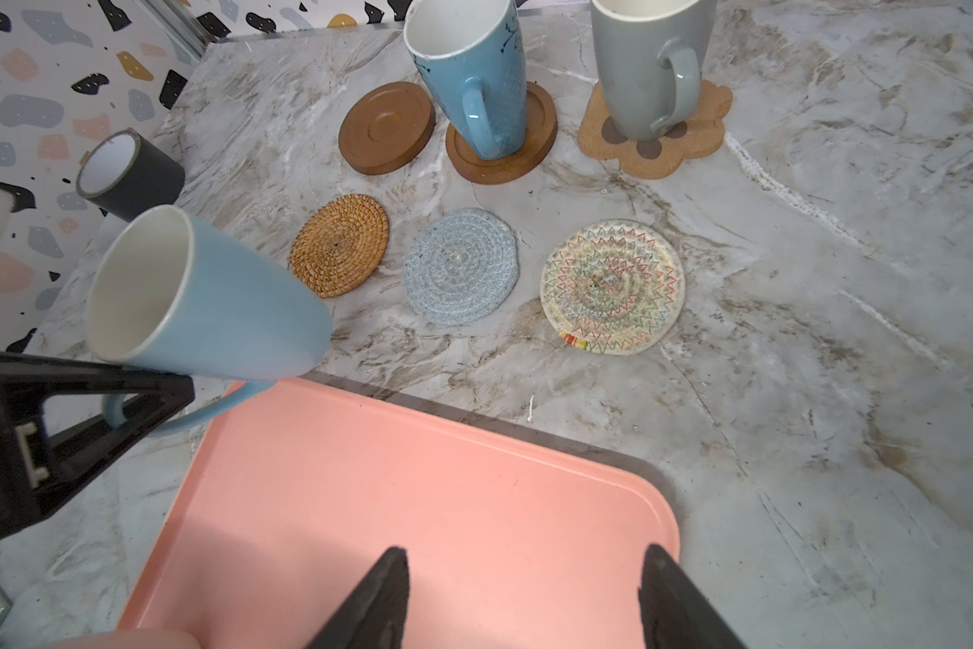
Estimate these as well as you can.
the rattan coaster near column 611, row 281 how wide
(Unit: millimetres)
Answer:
103 millimetres or so.
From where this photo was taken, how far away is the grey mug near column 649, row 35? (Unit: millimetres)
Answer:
I'd estimate 238 millimetres.
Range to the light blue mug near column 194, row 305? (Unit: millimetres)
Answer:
The light blue mug near column 194, row 305 sits about 198 millimetres away.
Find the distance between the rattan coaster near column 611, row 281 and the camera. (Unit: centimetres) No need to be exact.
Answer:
Close to 29 centimetres.
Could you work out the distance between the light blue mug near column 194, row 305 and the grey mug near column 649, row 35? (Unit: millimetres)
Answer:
It's about 293 millimetres.
